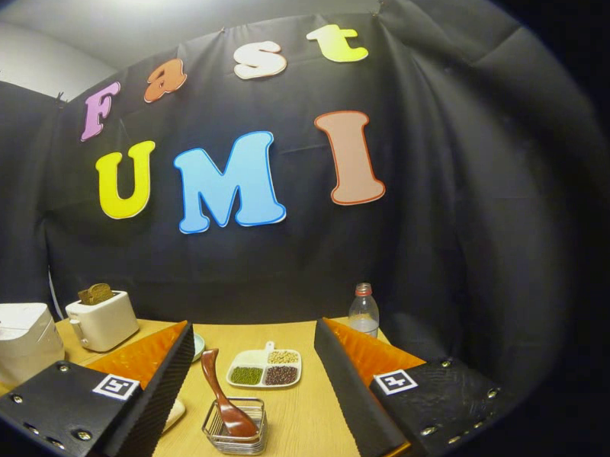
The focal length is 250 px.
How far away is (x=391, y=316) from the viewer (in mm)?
706

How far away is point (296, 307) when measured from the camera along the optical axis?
0.70m

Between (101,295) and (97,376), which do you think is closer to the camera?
(97,376)

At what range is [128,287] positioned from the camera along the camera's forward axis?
71.3 cm

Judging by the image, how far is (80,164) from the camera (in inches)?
27.05

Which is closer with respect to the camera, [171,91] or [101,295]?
[101,295]

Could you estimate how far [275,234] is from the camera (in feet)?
2.24

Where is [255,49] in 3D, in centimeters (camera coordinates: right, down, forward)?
(-13.5, -76.0, 66.4)

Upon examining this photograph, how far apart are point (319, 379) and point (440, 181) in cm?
64.5

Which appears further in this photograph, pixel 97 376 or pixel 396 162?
pixel 396 162

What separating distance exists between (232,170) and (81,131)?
2.810 feet

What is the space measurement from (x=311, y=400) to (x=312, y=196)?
561 mm

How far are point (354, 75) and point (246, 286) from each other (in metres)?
0.84

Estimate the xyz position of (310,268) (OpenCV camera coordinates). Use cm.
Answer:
(1.9, 12.9, 69.1)

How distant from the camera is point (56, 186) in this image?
0.69 metres

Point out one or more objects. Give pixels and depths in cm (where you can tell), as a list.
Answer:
- rice cooker (13,337)
- wire chopstick holder (234,430)
- wooden table (310,430)
- plastic bottle (362,311): 43.0 cm
- white toaster (101,320): 45.3 cm

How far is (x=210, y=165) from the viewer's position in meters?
0.68

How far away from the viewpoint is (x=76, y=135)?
68.3 centimetres
